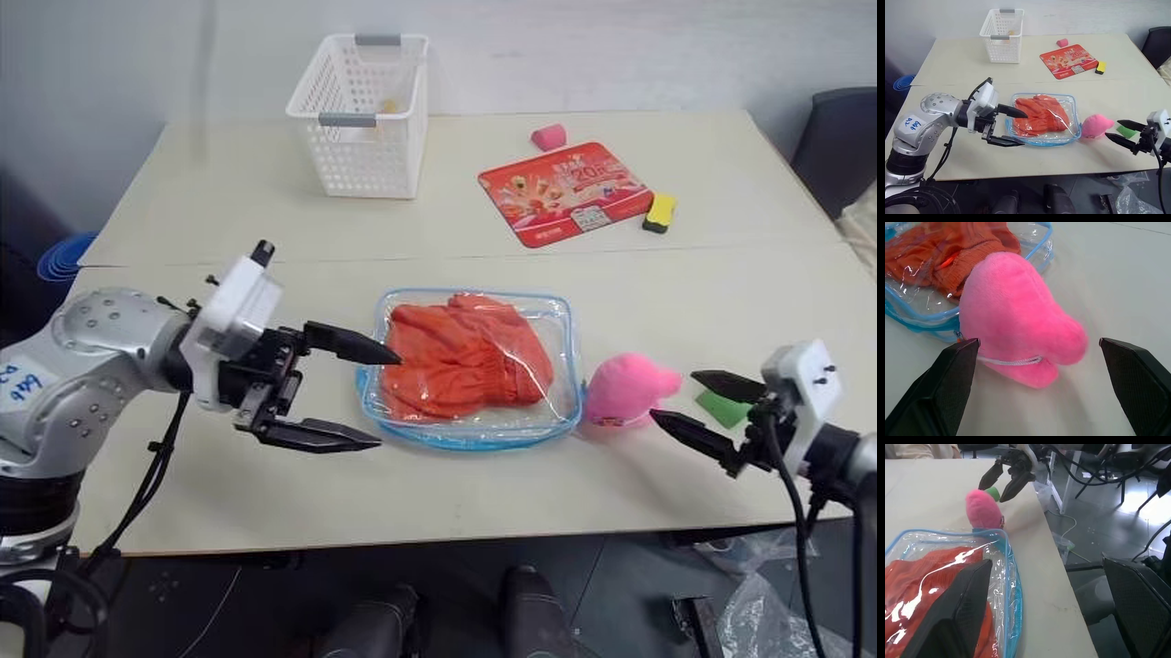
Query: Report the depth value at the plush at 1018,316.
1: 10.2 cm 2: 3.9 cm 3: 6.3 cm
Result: 1
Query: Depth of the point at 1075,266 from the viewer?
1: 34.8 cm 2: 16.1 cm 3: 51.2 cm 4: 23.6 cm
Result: 4
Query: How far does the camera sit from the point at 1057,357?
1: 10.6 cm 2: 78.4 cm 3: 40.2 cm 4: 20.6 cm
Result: 1
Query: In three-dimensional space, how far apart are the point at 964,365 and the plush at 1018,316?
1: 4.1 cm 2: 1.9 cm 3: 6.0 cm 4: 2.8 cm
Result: 1
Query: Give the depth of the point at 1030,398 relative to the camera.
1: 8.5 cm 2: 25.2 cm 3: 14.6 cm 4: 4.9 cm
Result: 3
